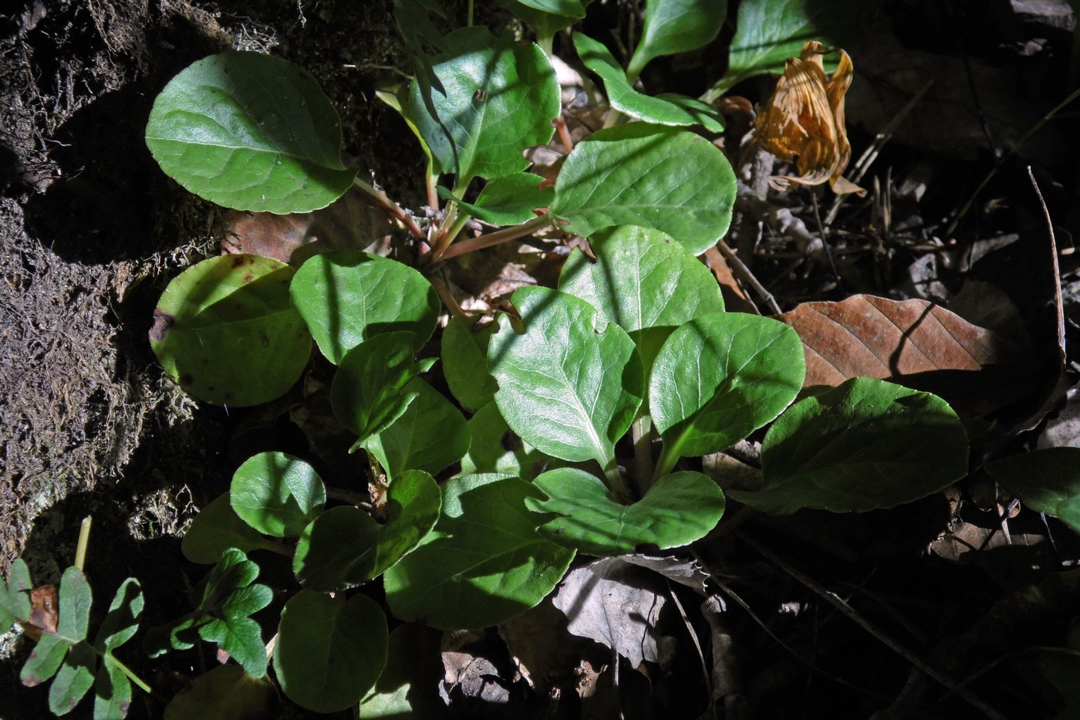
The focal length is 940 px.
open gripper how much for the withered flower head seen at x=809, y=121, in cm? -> 2.5
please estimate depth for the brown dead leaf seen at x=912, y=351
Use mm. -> 247
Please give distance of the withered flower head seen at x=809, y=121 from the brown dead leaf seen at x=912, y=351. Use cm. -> 7.3
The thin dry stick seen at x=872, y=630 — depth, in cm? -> 21.0
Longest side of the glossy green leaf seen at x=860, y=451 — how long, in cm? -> 5.5
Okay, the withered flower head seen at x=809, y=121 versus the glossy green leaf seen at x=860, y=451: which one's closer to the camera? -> glossy green leaf
